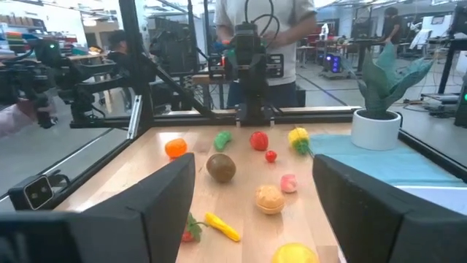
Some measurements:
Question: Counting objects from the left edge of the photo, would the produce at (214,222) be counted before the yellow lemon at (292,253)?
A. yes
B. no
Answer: A

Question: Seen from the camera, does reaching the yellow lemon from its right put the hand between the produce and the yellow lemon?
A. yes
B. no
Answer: B

